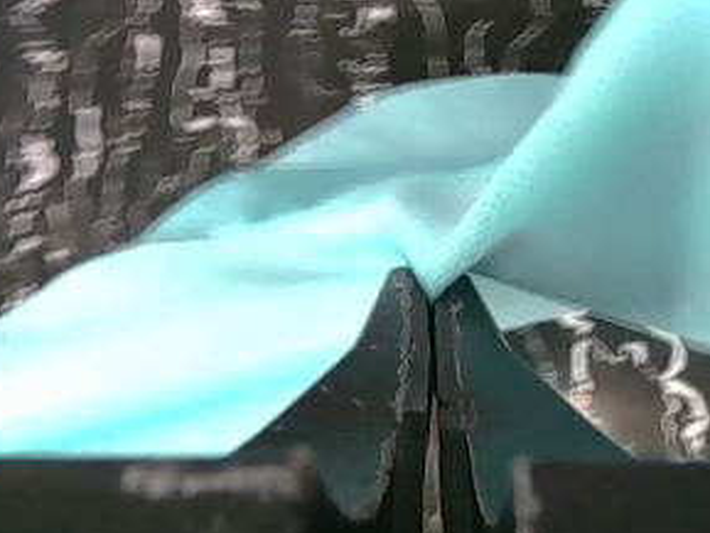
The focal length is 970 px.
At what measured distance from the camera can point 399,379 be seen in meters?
0.100

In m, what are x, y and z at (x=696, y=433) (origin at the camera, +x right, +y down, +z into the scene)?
(0.169, 0.082, 0.471)

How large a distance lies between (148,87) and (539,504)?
2.239 feet

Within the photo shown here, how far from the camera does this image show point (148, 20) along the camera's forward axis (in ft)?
2.265

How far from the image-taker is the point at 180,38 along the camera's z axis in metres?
0.671

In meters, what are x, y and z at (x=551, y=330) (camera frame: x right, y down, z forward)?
(0.106, 0.034, 0.515)

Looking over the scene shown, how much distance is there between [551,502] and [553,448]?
48 millimetres

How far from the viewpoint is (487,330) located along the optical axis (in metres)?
0.116

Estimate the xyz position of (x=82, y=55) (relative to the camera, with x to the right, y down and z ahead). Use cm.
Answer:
(-20.2, -15.9, 72.6)

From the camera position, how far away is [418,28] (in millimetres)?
566

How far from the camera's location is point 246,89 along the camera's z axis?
637mm

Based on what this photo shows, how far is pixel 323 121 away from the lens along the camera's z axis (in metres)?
0.602

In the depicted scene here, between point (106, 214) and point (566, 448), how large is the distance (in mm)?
652

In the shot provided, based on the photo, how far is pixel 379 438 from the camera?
85 millimetres

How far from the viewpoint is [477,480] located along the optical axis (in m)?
0.075
